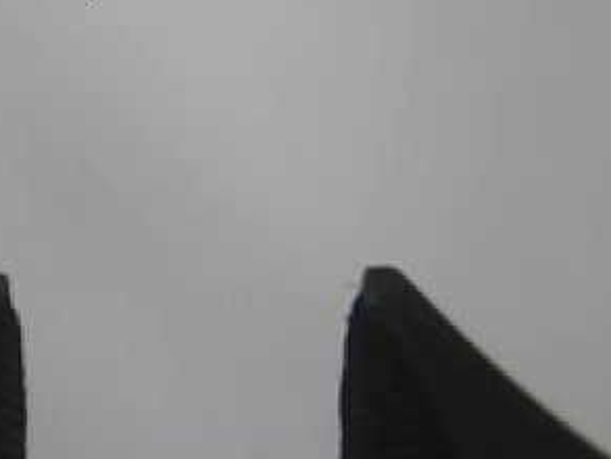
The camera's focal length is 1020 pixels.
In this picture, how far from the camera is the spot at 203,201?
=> 37.3cm.
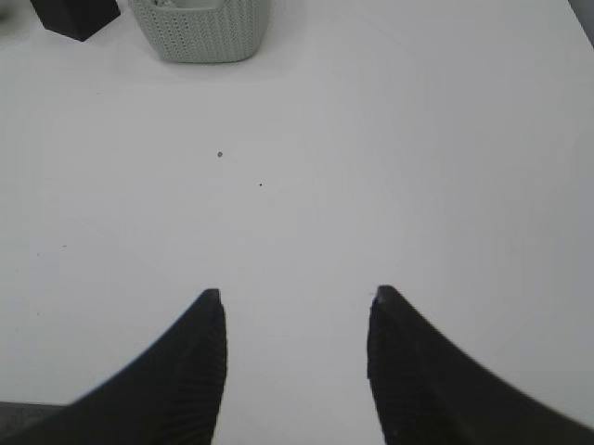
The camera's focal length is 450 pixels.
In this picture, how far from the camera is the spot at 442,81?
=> 49.5cm.
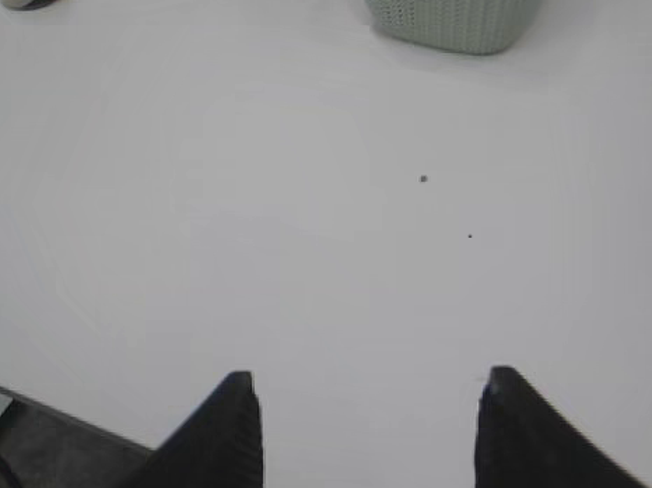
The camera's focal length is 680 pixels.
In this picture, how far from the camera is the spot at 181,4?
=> 61.8cm.
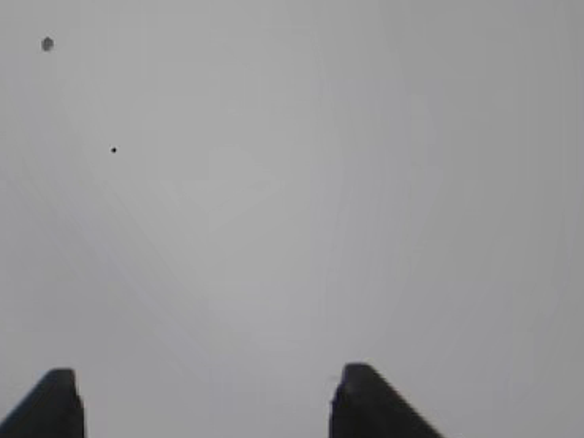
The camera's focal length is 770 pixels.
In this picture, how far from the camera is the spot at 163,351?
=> 36.4cm.
